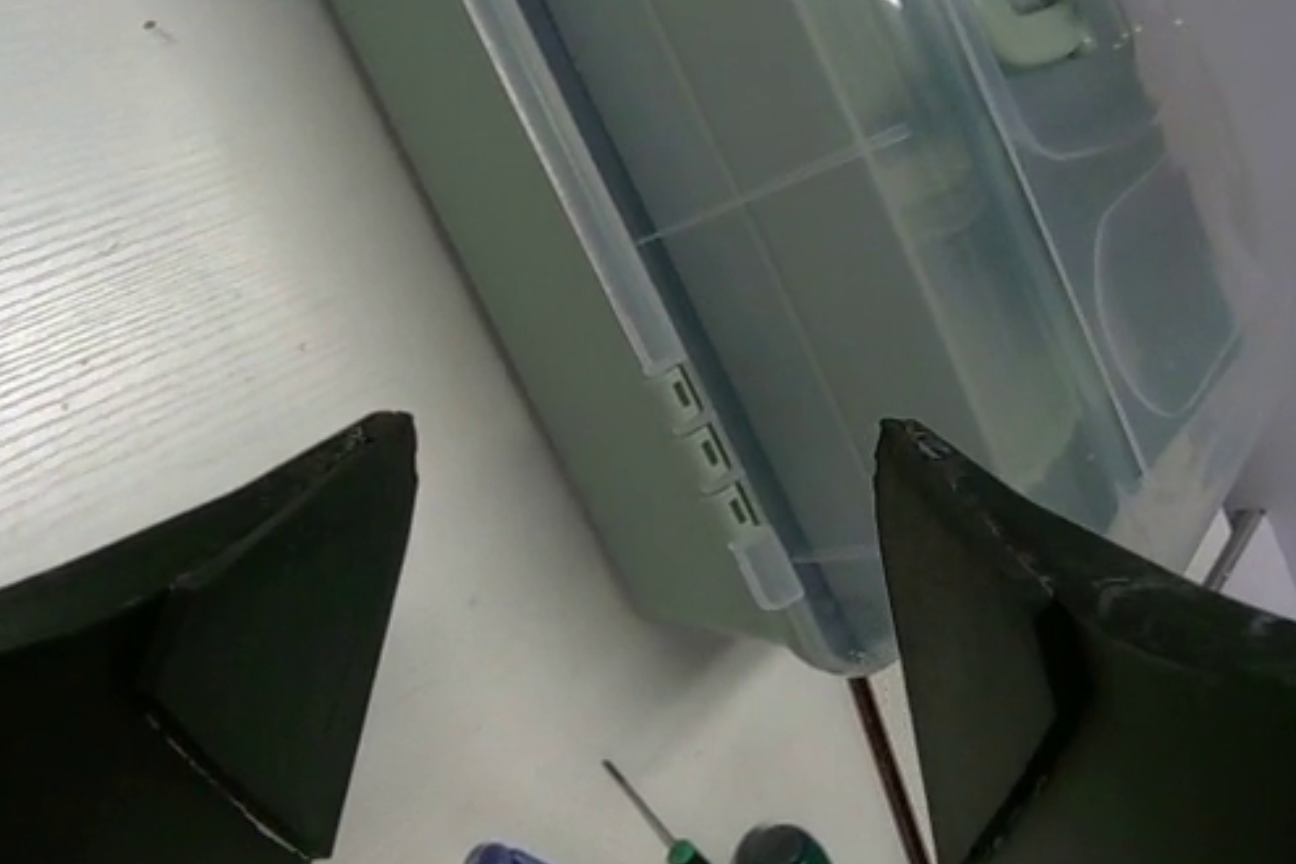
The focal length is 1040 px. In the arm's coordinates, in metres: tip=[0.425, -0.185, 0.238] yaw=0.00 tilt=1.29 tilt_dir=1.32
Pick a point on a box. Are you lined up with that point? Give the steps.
Box: at (723, 341)
Going straight down, the gripper lands at: (199, 540)
Gap right in the picture ≈ 0.086 m
Gap up in the picture ≈ 0.047 m
Picture right, in the arm's axes = (cos(yaw), sin(yaw)) = (cos(0.00), sin(0.00)) = (1.000, 0.000)
Picture up, in the arm's axes = (-sin(yaw), cos(yaw)) = (0.000, 1.000)
Move = gap right * picture right + gap up * picture up = 0.086 * (1.000, 0.000) + 0.047 * (0.000, 1.000) = (0.086, 0.047) m
New position = tip + move = (0.425, -0.185) + (0.086, 0.047) = (0.511, -0.138) m
Distance to move = sqrt(0.086^2 + 0.047^2) = 0.098 m
Lined up (within 0.02 m)? 0.098 >= 0.02, so no
